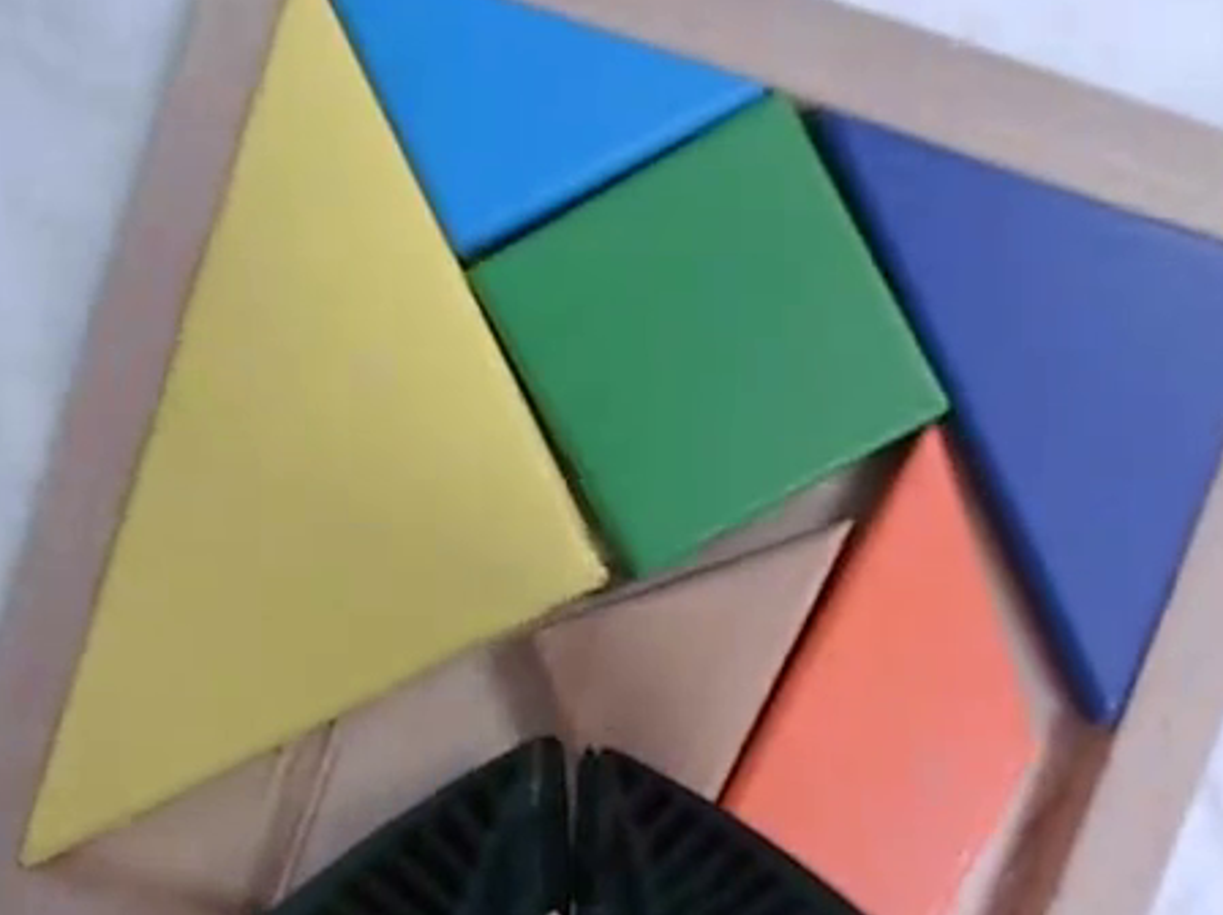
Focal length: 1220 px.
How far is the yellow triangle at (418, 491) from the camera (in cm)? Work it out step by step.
True size ≈ 4.6 cm
Endpoints: (159, 410), (590, 545)
Size in the image = sqrt((590 - 159)^2 + (545 - 410)^2) = 452 px
Depth = focal length * true size / size in the image = 1220 * 4.6 / 452 = 12.4 cm
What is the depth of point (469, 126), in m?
0.122
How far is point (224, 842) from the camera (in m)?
0.134
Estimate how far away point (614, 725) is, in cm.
12.6
